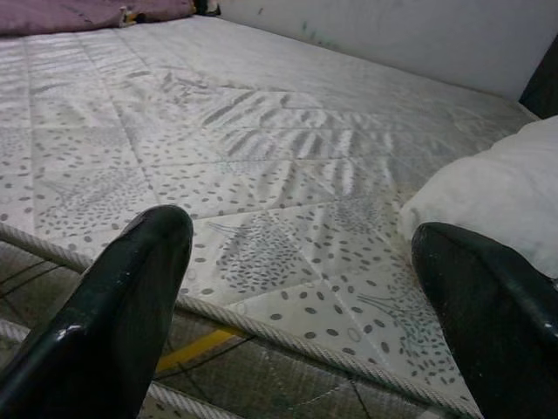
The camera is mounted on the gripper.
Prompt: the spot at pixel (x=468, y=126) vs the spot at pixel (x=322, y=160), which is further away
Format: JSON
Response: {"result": "spot at pixel (x=468, y=126)"}

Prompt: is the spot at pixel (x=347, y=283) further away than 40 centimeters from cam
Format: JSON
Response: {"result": false}

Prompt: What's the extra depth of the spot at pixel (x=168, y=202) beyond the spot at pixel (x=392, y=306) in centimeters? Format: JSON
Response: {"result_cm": 5}

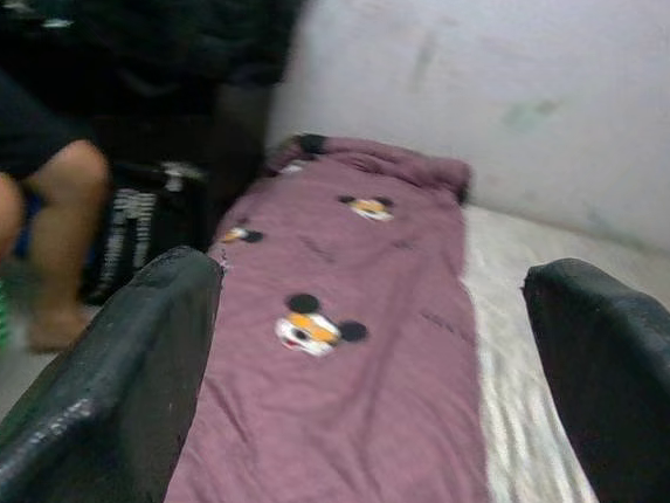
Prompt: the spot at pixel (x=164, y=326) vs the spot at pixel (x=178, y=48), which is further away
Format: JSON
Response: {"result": "spot at pixel (x=178, y=48)"}

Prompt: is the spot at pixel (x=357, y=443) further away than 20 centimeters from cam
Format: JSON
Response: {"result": true}

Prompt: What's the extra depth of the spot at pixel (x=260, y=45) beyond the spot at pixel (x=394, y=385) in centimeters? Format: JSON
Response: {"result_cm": 36}

